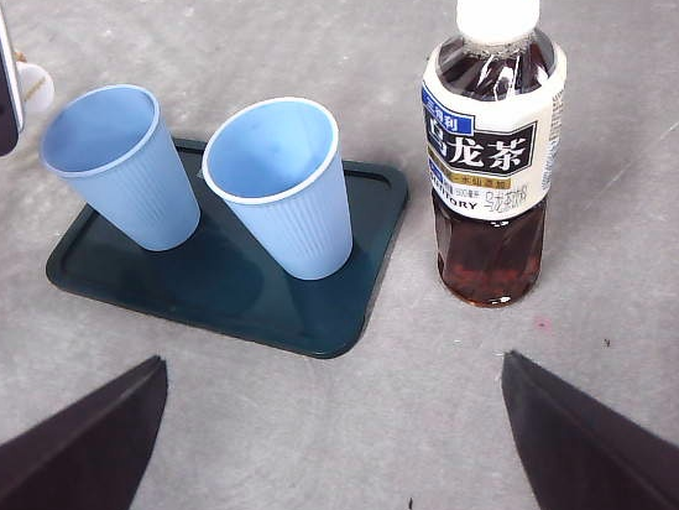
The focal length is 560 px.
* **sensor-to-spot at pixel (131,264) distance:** 0.437m.
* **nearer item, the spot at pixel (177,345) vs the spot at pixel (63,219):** The spot at pixel (177,345).
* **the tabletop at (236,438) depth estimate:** 0.349m.
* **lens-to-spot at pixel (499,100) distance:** 0.222m.
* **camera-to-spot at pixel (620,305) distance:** 0.344m.
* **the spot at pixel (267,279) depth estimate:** 0.403m.
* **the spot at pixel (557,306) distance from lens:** 0.352m.
